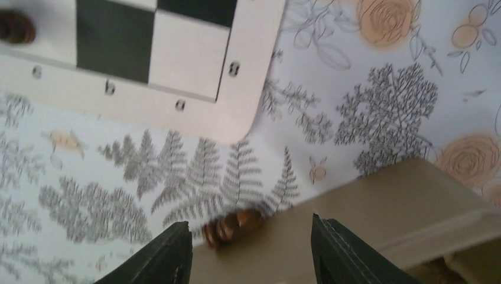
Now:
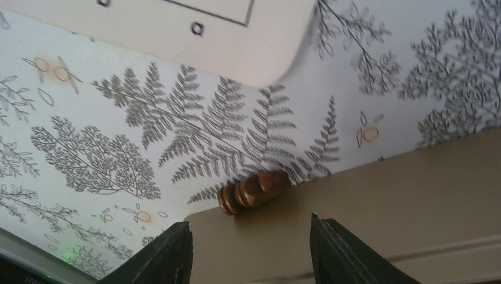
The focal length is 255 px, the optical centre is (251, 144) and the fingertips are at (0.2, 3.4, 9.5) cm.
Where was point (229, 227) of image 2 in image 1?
[211, 259]
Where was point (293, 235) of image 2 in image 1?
[268, 258]
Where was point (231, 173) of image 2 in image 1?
[212, 214]
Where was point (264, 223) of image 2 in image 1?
[242, 255]
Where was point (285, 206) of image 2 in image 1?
[259, 238]
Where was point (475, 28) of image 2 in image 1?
[375, 95]
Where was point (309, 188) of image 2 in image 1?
[278, 220]
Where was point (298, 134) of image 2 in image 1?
[263, 177]
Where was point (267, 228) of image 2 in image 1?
[245, 258]
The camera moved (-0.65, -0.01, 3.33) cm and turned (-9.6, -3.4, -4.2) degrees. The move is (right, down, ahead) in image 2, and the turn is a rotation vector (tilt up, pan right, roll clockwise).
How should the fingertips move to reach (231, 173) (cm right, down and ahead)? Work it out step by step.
Same point in image 1: (212, 214)
Lens distortion: small
With the camera's turn undone = (212, 214) rotated by (9.6, 3.4, 4.2) degrees = (225, 167)
Parallax in x = 225 - 231 = -6 px, too small to triangulate
Depth ≈ 14.1 cm
Right of the camera = (x - centre x) * depth / focal length = (231 - 251) * 14.1 / 255 = -1.1 cm
Down from the camera = (y - centre y) * depth / focal length = (173 - 144) * 14.1 / 255 = 1.6 cm
Offset = (right, down, depth) - fingertips = (-1.1, 1.6, 14.1) - (0.2, 3.4, 9.5) = (-1.3, -1.8, 4.6) cm
If I closed now, would that point be between the fingertips? no
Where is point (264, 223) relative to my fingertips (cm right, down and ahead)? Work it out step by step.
Same point in image 1: (242, 255)
Lens distortion: small
With the camera's turn undone = (242, 255) rotated by (9.6, 3.4, 4.2) degrees = (251, 207)
Parallax in y = 207 - 223 = -16 px
Pixels from centre = 207 - 144 = 63 px
Depth = (focal length * move down - pixels from centre * move ahead) / parallax = (255 * (-0.01) - 63 * 3.33) / (-16) = (-2.55 - 209.79) / (-16) = -212.34 / (-16) = 13.3 cm
Right of the camera = (x - centre x) * depth / focal length = (264 - 251) * 13.3 / 255 = 0.7 cm
Down from the camera = (y - centre y) * depth / focal length = (223 - 144) * 13.3 / 255 = 4.1 cm
Offset = (right, down, depth) - fingertips = (0.7, 4.1, 13.3) - (0.2, 3.4, 9.5) = (0.5, 0.7, 3.8) cm
If I closed now, would that point be between the fingertips? no
